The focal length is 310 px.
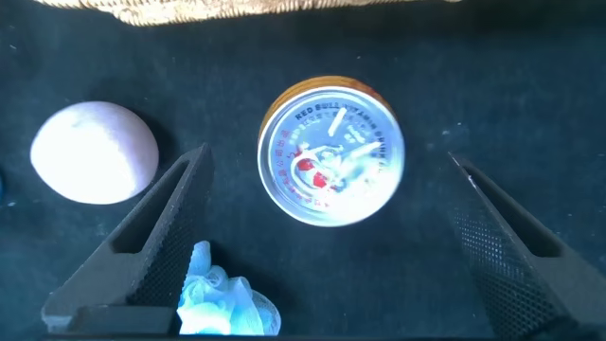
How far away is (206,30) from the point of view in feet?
0.632

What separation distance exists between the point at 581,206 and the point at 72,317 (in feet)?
0.962

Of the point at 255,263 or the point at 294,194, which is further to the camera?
the point at 255,263

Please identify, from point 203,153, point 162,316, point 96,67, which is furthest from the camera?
point 96,67

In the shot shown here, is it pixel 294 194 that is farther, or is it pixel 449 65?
pixel 449 65

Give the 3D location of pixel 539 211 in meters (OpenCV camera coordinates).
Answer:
(0.173, 0.028, 0.221)

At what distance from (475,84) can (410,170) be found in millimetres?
68

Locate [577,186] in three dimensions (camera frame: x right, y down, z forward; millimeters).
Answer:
(194, 9, 213)

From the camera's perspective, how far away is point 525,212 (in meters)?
0.087

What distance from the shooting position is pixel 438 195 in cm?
22.1

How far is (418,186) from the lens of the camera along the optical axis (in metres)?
0.220

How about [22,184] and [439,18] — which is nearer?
[439,18]

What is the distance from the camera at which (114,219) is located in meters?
0.242

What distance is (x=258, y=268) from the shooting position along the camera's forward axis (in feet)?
0.823

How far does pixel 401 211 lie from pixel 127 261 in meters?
0.192

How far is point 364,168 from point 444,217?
0.435 feet

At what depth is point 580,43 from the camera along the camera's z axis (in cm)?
18.4

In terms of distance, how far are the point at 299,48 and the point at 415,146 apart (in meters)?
0.101

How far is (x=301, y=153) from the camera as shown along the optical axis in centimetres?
12.6

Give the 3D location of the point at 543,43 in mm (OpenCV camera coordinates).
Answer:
(148, -79, 185)

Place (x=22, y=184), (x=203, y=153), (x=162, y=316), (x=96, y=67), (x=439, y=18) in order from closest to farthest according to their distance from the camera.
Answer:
1. (x=162, y=316)
2. (x=203, y=153)
3. (x=439, y=18)
4. (x=96, y=67)
5. (x=22, y=184)

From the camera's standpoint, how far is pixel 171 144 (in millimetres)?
219

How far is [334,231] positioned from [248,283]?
0.260 feet
